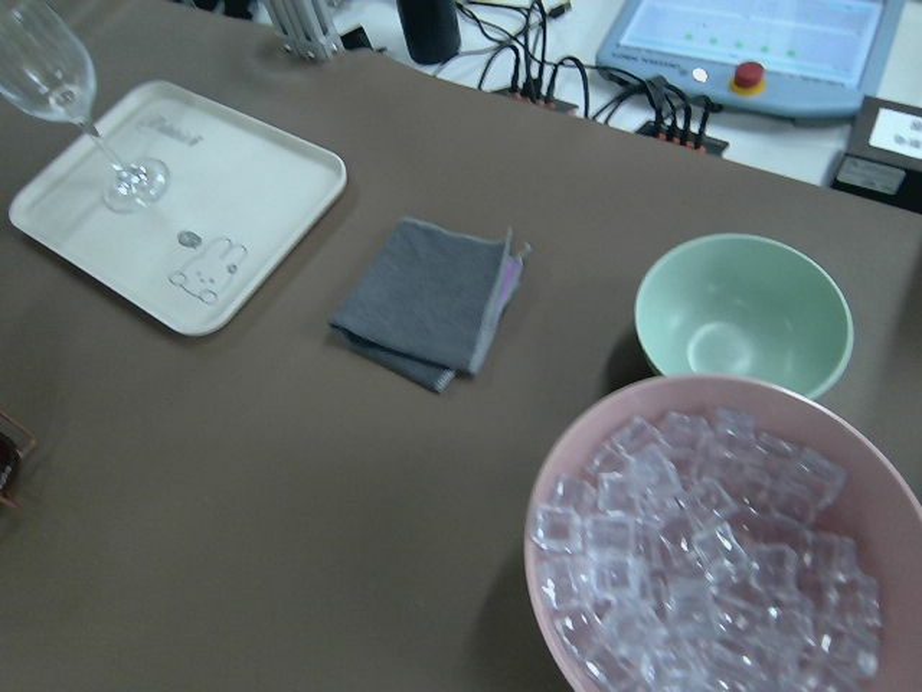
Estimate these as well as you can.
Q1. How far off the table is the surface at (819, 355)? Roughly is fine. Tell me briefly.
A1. Relative to the table, the height of the surface at (819, 355) is 26 mm.

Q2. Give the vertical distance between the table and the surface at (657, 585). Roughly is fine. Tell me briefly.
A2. Relative to the table, the height of the surface at (657, 585) is 54 mm.

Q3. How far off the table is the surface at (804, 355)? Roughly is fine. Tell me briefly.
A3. Measured up from the table, the surface at (804, 355) is at 20 mm.

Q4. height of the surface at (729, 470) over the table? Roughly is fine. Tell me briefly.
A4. The surface at (729, 470) is 52 mm above the table.

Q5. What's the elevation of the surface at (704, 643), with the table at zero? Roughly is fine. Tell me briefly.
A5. Measured up from the table, the surface at (704, 643) is at 59 mm.

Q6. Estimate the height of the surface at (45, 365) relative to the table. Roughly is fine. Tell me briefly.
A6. The surface at (45, 365) is 0 mm above the table.

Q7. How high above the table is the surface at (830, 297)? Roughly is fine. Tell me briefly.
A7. Measured up from the table, the surface at (830, 297) is at 42 mm.

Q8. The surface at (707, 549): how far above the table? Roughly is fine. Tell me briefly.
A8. Relative to the table, the height of the surface at (707, 549) is 52 mm.

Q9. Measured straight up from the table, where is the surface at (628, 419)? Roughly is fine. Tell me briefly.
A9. Relative to the table, the height of the surface at (628, 419) is 64 mm.

